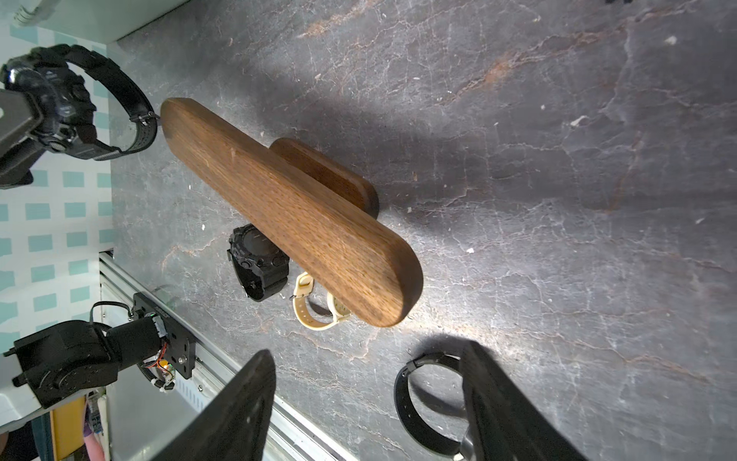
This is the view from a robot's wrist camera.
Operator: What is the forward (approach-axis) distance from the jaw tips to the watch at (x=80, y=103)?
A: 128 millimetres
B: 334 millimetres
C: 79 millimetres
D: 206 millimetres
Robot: A
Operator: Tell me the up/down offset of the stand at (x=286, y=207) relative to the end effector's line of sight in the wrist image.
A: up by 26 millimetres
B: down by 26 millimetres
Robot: A
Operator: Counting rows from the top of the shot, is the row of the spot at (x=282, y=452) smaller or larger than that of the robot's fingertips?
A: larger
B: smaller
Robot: A
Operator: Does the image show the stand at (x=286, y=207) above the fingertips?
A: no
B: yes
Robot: B
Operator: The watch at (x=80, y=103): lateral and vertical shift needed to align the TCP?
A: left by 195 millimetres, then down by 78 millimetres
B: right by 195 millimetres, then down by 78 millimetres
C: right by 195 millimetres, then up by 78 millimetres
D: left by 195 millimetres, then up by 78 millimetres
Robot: D
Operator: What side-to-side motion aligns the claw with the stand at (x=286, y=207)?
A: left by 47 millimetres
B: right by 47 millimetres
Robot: A
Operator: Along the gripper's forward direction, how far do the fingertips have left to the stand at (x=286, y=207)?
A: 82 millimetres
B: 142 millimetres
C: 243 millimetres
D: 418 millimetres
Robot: A
